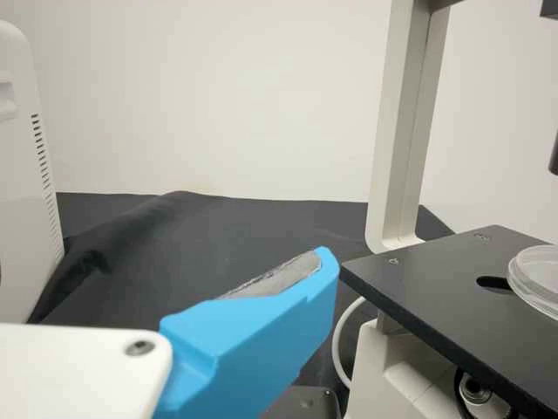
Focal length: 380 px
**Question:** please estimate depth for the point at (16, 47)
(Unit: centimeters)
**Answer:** ~45.1 cm.

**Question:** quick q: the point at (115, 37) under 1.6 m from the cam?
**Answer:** Yep.

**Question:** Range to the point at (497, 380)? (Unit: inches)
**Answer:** ~6.6 in.

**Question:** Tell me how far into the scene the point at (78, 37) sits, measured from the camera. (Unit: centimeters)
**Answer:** ~85.0 cm.

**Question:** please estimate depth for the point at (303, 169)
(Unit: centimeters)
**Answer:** ~91.3 cm.

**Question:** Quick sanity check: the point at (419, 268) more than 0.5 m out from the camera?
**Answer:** Nope.

